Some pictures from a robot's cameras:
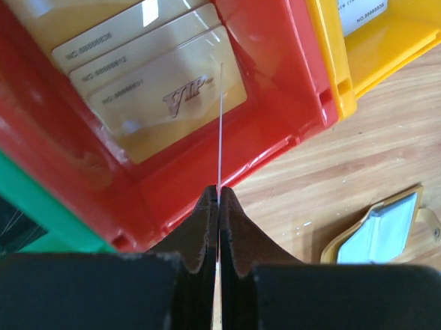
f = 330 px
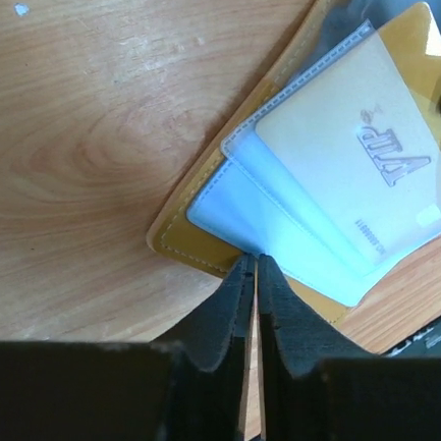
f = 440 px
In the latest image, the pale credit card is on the right.
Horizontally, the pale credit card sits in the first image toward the left.
